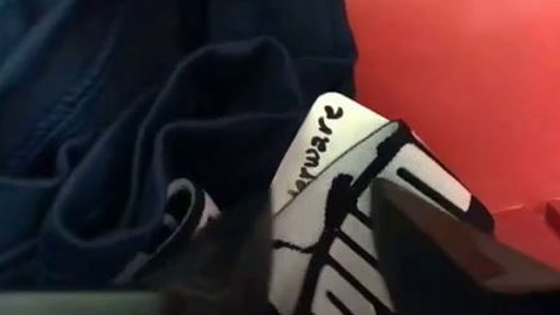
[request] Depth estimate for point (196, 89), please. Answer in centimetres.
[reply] 11.3
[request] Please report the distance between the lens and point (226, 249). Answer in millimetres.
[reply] 69
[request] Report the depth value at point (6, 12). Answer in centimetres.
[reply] 9.9
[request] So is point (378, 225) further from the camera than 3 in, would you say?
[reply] Yes.
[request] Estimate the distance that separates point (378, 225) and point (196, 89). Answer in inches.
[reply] 2.4
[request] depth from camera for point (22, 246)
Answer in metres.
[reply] 0.108
